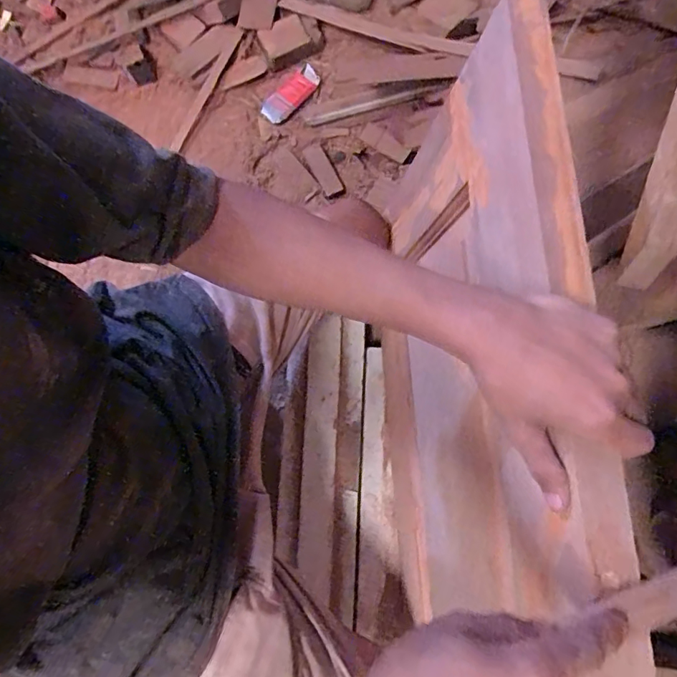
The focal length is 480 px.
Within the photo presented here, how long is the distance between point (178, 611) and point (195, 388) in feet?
0.726

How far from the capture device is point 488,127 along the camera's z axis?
0.384 meters

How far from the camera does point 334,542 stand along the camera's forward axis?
0.723m

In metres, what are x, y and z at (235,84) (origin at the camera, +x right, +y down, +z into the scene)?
(-0.206, -0.508, 0.953)

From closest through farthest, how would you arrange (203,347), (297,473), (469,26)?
1. (203,347)
2. (297,473)
3. (469,26)

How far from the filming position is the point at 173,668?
0.467 metres

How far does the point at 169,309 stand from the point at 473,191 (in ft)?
1.170

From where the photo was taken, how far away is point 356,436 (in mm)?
760

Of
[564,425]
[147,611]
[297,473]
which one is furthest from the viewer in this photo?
[297,473]

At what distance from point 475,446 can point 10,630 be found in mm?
384

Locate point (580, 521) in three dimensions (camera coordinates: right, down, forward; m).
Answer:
(0.150, 0.114, 0.294)

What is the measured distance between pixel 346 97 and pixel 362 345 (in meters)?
0.511

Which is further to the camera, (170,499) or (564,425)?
(170,499)

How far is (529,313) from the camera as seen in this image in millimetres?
295

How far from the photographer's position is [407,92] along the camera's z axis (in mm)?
878

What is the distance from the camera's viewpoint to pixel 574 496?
11.58 inches

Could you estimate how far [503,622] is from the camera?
0.805 ft

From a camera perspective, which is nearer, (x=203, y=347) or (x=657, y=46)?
(x=203, y=347)

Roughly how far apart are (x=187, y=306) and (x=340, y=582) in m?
0.457

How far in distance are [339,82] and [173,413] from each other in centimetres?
75.6

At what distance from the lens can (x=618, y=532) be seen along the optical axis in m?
0.292

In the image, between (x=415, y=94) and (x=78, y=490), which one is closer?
(x=78, y=490)

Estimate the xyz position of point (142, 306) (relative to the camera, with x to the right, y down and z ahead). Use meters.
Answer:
(-0.225, -0.036, 0.550)
